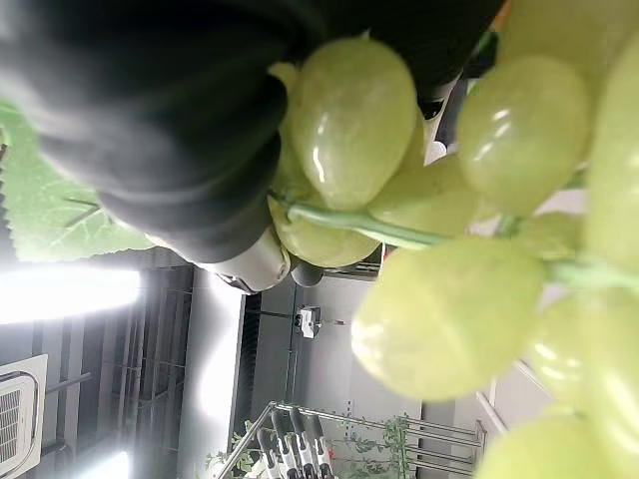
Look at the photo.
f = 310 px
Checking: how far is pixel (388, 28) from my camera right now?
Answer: about 72 mm
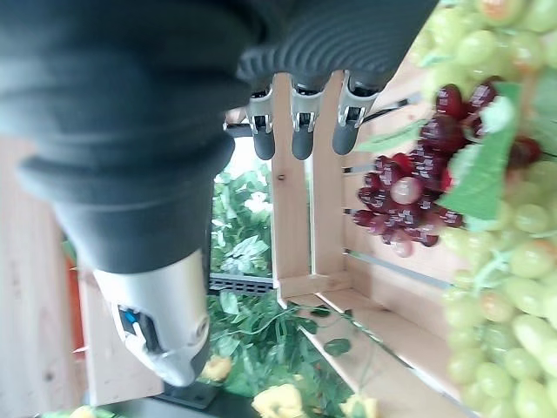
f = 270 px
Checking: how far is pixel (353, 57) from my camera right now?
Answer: about 75 mm
